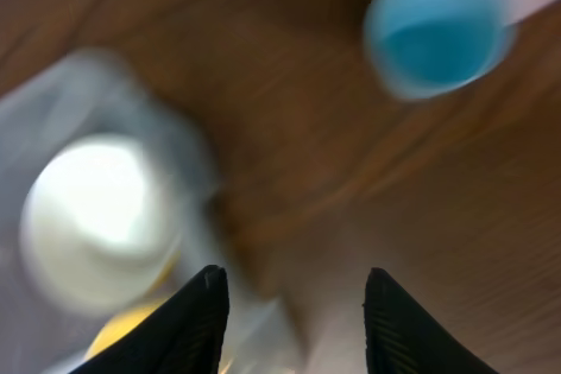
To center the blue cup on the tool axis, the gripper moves 93 millimetres to the right and 43 millimetres up.
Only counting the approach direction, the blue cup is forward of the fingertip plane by 185 millimetres.
